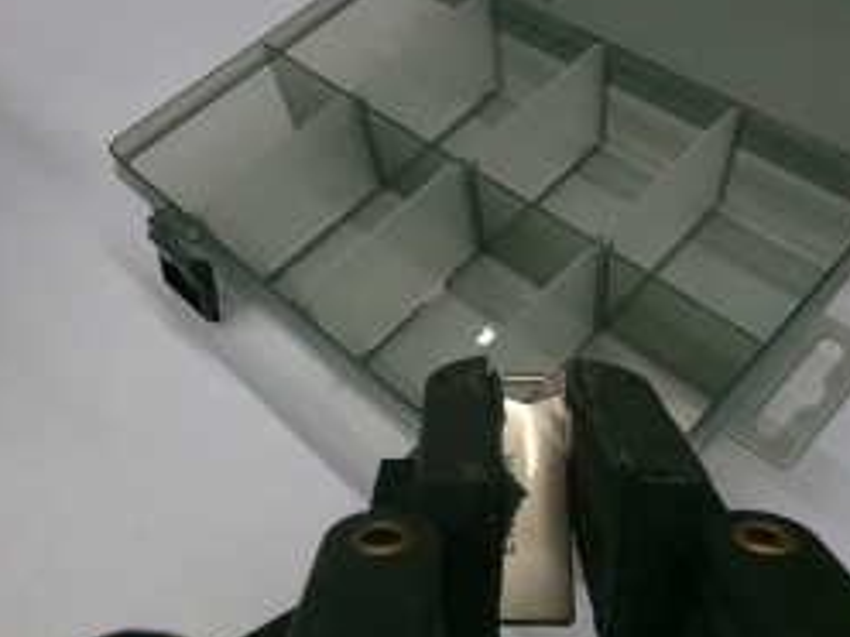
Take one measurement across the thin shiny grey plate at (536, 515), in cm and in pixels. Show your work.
True size ≈ 2.7 cm
Opposite edges: (538, 402), (538, 625)
Apparent size = 625 - 402 = 223 px
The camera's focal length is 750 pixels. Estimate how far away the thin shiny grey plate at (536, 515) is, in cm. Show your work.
Distance from the camera = focal length · true size / apparent size = 750 · 2.7 / 223 = 9.1 cm
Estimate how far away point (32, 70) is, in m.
0.33
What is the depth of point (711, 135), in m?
0.20
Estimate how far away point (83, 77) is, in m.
0.32
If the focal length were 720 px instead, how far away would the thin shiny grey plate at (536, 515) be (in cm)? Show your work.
Distance from the camera = focal length · true size / apparent size = 720 · 2.7 / 223 = 8.7 cm
